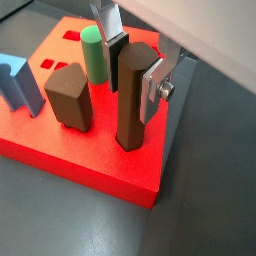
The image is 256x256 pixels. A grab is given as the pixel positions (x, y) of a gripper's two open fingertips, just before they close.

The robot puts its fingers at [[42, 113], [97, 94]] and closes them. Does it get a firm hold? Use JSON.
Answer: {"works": true}

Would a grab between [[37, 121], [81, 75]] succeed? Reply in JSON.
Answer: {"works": true}

